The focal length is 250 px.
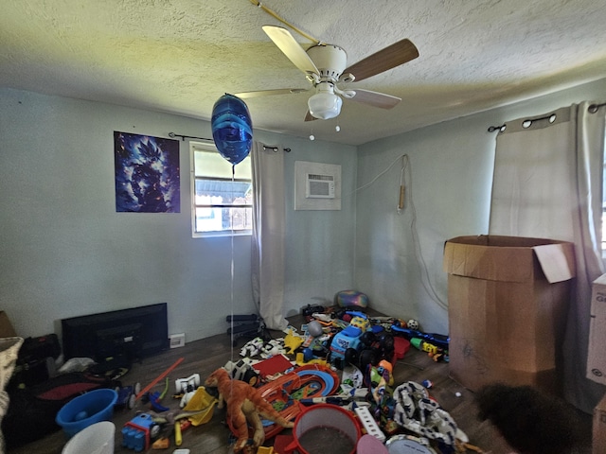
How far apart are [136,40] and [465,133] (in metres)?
2.61

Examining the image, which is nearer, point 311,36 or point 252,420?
point 311,36

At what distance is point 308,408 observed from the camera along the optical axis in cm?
150

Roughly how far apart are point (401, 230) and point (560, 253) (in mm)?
1456

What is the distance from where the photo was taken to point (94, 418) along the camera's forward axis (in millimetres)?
1447

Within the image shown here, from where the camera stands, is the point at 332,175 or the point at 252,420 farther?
the point at 332,175

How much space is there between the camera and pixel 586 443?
1420 millimetres

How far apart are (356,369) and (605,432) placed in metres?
1.33

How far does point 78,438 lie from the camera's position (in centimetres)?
125

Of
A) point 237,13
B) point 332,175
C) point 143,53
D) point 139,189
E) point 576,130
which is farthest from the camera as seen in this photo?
point 332,175

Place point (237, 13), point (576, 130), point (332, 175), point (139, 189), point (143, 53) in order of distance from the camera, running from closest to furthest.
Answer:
point (237, 13) < point (143, 53) < point (576, 130) < point (139, 189) < point (332, 175)

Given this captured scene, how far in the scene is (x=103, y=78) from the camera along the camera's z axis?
166 cm

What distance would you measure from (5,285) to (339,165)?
3310 millimetres

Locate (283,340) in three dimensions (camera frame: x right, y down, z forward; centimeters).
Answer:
(-19, 113, 254)

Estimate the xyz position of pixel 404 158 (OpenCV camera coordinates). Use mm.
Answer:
(1168, -788, 2910)

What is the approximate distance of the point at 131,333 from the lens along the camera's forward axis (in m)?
2.14

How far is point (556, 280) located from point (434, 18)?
1615 millimetres

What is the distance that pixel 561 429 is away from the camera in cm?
114

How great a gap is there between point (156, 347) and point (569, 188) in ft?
11.3

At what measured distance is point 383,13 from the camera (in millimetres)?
1113

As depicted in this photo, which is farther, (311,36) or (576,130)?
(576,130)

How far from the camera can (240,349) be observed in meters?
2.40

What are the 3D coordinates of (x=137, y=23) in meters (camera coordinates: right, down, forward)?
(-0.76, -0.94, 1.17)
